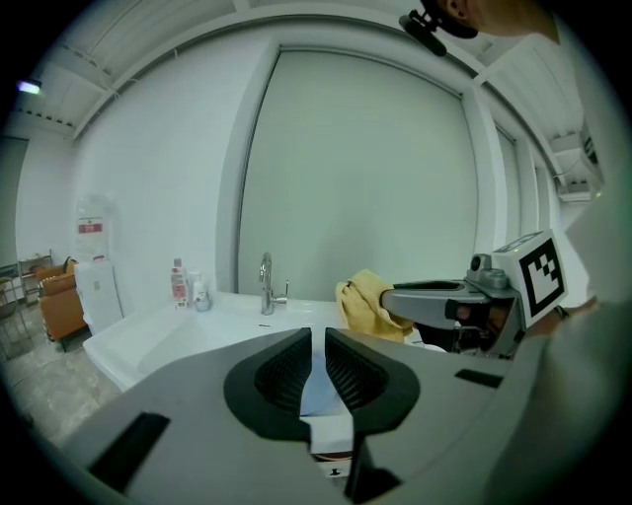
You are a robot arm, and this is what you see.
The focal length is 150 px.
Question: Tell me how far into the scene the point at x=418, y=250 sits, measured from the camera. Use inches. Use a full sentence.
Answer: The camera's distance to the point at x=418, y=250 comes out to 30.1 inches.

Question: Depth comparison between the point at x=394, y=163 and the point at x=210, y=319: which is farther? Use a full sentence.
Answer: Between the point at x=210, y=319 and the point at x=394, y=163, the one that lies farther from the camera is the point at x=394, y=163.

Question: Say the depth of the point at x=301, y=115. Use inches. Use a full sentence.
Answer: The range from the camera to the point at x=301, y=115 is 26.2 inches.

